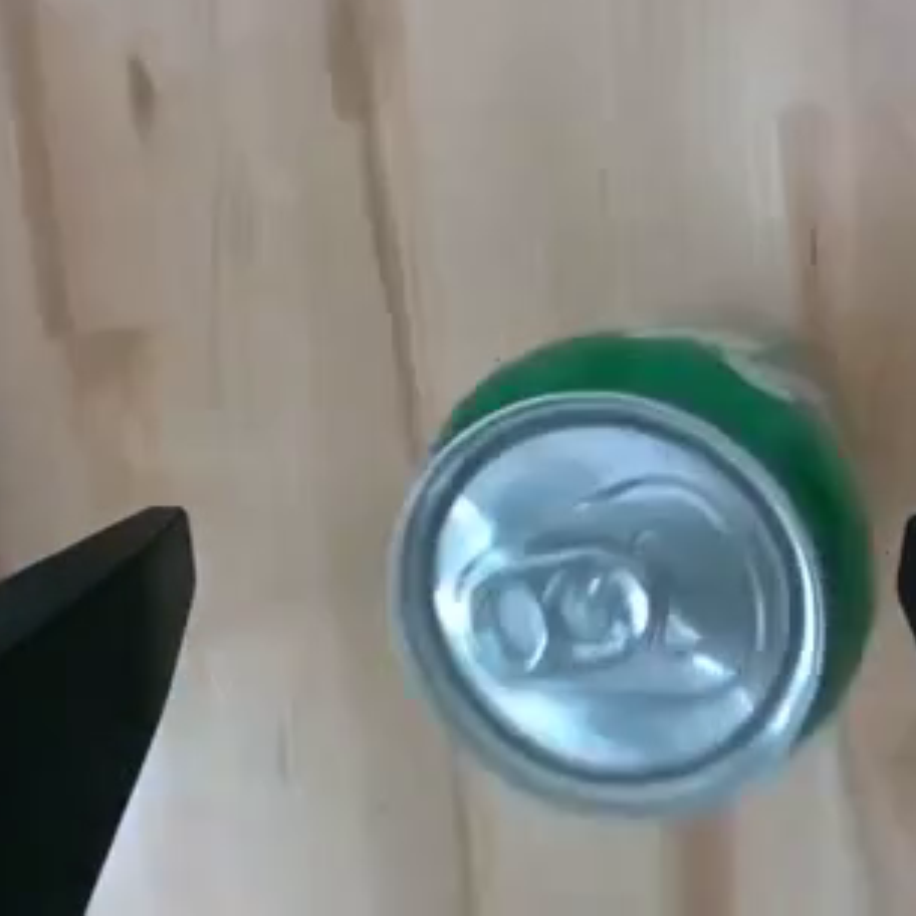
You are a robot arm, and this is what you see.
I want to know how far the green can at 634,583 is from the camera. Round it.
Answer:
0.12 meters.
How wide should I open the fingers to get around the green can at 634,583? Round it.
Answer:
0.06 meters.
